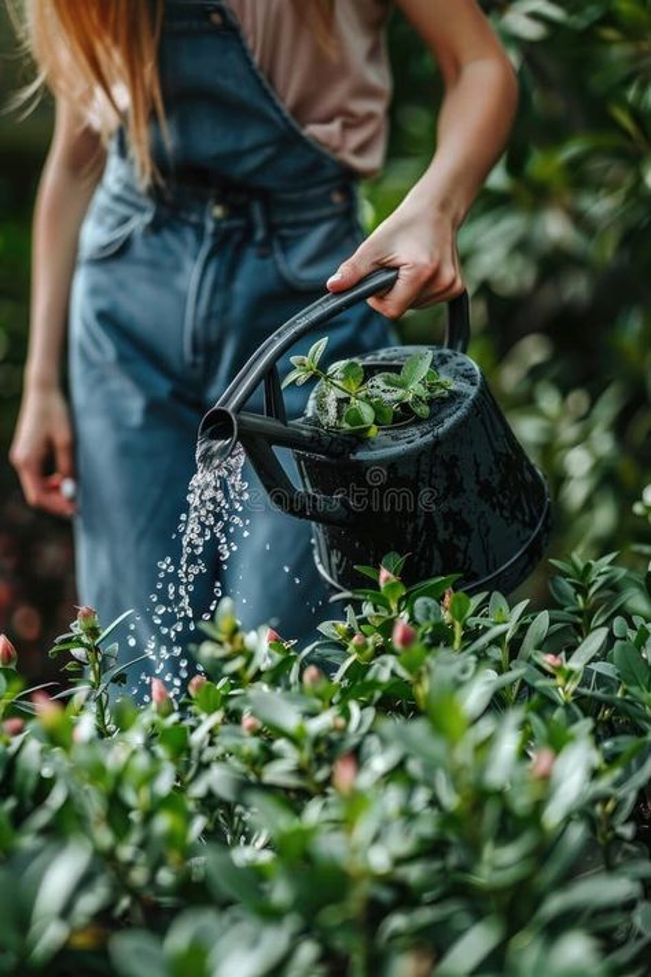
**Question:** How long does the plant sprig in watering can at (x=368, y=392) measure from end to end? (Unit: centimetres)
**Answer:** 14.1 centimetres

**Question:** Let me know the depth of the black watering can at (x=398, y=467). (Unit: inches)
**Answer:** 67.3 inches

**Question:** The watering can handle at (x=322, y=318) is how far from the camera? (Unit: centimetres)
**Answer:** 167.9 centimetres

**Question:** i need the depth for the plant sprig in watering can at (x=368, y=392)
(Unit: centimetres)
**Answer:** 174.5 centimetres

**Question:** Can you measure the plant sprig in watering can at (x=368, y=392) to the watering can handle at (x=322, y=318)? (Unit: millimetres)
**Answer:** 97 millimetres

